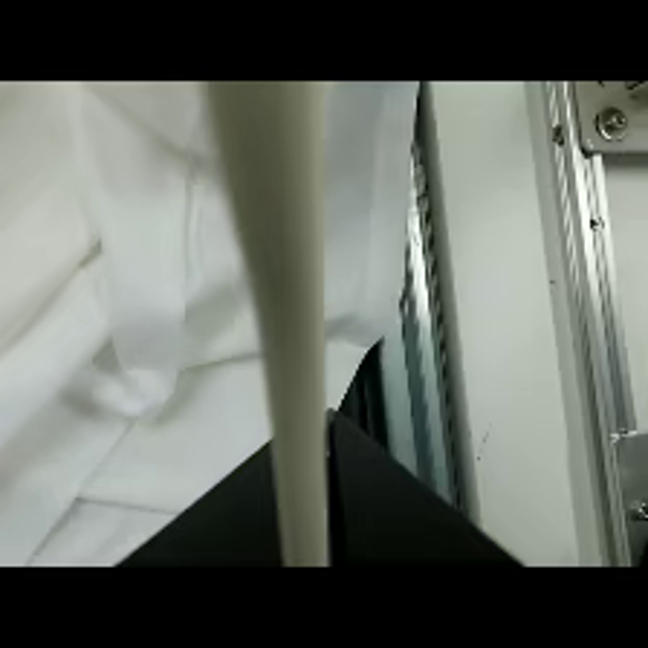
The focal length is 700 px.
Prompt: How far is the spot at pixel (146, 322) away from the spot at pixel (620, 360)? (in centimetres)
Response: It comes to 25.7 cm.

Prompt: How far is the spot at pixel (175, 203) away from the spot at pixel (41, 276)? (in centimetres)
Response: It comes to 6.2 cm.

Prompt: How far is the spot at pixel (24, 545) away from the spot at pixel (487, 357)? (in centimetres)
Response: It comes to 24.0 cm.

